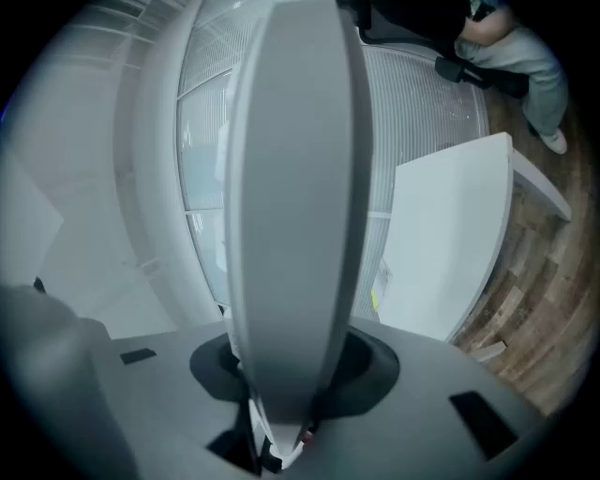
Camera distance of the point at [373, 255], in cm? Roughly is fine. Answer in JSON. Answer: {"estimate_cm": 72}
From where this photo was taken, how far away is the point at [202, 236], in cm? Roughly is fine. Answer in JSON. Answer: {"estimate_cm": 95}
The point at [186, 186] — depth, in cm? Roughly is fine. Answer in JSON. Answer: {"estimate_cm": 82}
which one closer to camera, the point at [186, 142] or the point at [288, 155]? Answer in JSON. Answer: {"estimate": "point at [288, 155]"}
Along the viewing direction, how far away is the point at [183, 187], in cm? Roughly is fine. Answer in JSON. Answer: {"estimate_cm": 83}
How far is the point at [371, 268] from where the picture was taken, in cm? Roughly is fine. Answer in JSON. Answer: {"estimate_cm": 74}
